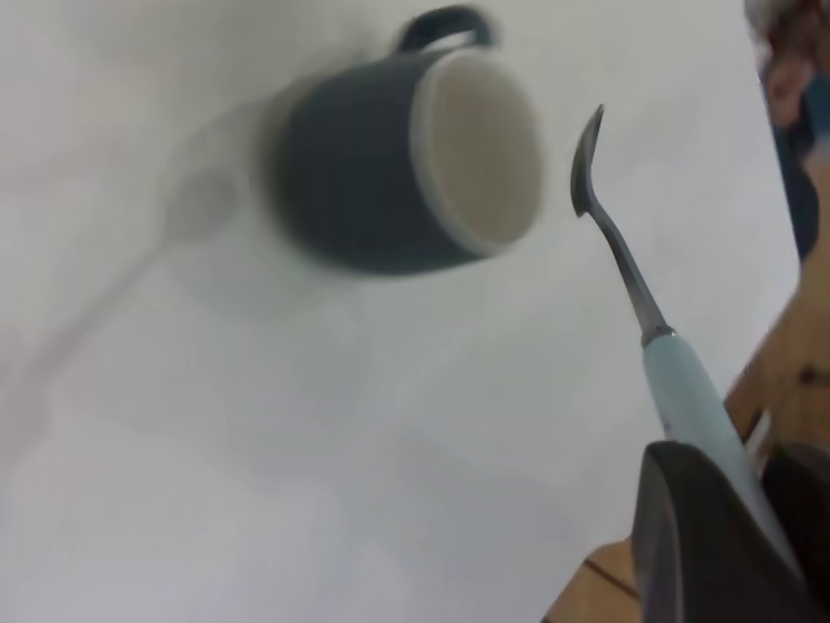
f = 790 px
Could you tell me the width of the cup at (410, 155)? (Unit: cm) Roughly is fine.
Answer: 11cm.
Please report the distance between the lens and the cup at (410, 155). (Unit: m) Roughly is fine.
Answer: 0.29m.
